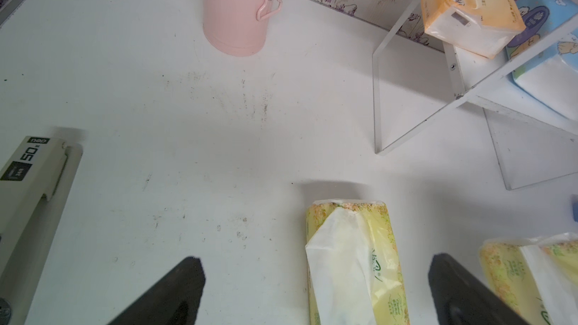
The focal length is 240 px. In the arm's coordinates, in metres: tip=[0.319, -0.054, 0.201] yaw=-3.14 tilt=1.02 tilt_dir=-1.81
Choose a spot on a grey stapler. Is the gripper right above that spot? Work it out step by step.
Grey stapler: at (47, 171)
Spot straight below the gripper: (253, 269)
Error right in the picture ~ -0.187 m
Error up in the picture ~ 0.068 m
Picture right, in the arm's axes = (cos(yaw), sin(yaw)) = (cos(-3.14), sin(-3.14)) = (-1.000, -0.002)
Picture up, in the arm's axes = (-sin(yaw), cos(yaw)) = (0.002, -1.000)
Move = error right * picture right + error up * picture up = -0.187 * (-1.000, -0.002) + 0.068 * (0.002, -1.000) = (0.187, -0.068) m
Target = tip + move = (0.319, -0.054) + (0.187, -0.068) = (0.506, -0.122) m
Length of the move = sqrt(0.187**2 + (-0.068)**2) = 0.199 m
Lined up (within 0.02 m)? 0.199 >= 0.02, so no
